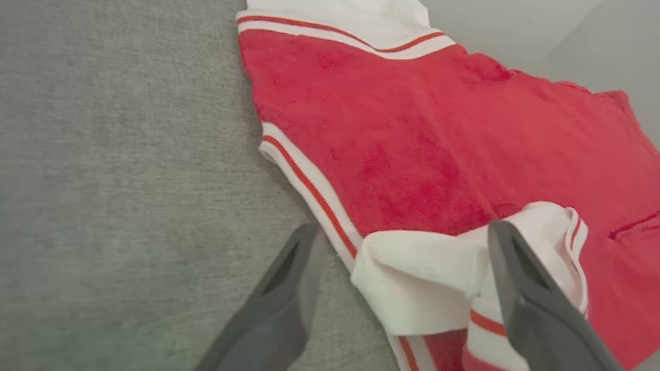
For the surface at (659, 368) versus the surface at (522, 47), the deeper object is the surface at (522, 47).
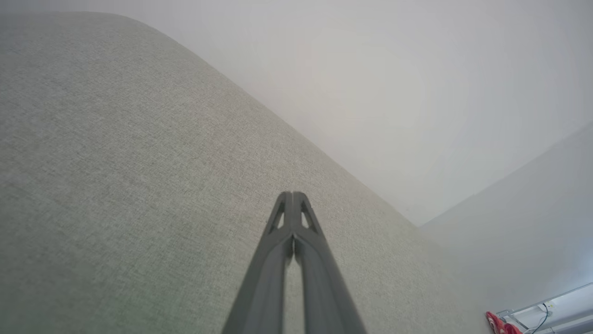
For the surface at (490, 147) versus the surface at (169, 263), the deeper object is the surface at (490, 147).
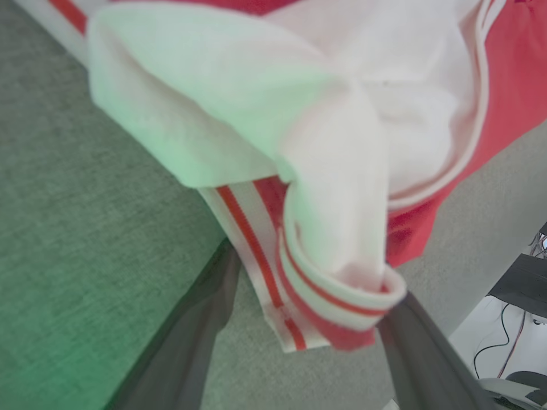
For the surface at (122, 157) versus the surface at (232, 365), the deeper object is the surface at (232, 365).
